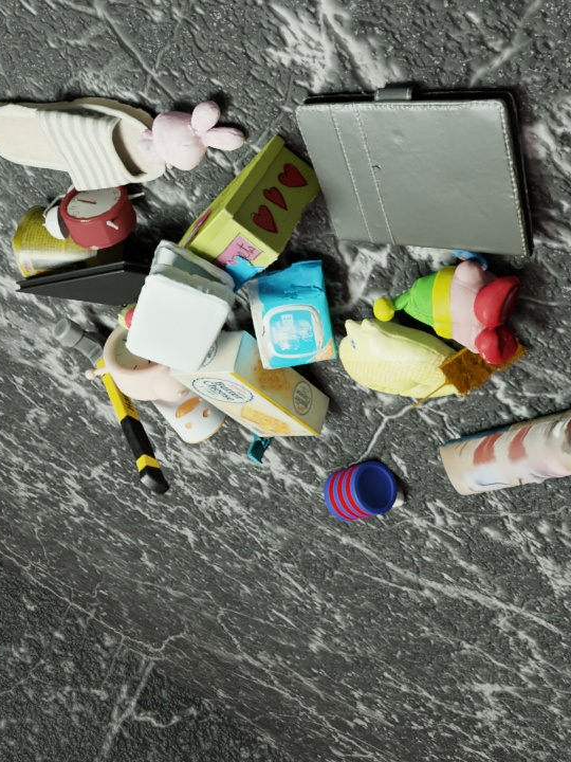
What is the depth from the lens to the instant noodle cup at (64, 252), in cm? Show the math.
Opposite edges: (17, 265), (121, 247)
Actual size across the line of sight: about 13.6 cm
Size in pixels = sqrt((121 - 17)^2 + (265 - 247)^2) = 106 px
Focal length: about 970 px
Depth = focal length * actual size / size in pixels = 970 * 13.6 / 106 = 124.5 cm
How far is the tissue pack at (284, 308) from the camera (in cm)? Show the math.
Opposite edges: (293, 263), (313, 363)
Actual size across the line of sight: about 11.7 cm
Size in pixels = sqrt((313 - 293)^2 + (363 - 263)^2) = 102 px
Depth = focal length * actual size / size in pixels = 970 * 11.7 / 102 = 111.3 cm
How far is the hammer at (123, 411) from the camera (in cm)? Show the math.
Opposite edges: (66, 319), (167, 490)
Actual size across the line of sight: about 27.8 cm
Size in pixels = sqrt((167 - 66)^2 + (490 - 319)^2) = 199 px
Depth = focal length * actual size / size in pixels = 970 * 27.8 / 199 = 135.5 cm
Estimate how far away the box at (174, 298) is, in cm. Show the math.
Opposite edges: (202, 257), (160, 363)
Actual size across the line of sight: about 12.4 cm
Size in pixels = sqrt((202 - 160)^2 + (363 - 257)^2) = 114 px
Depth = focal length * actual size / size in pixels = 970 * 12.4 / 114 = 105.5 cm
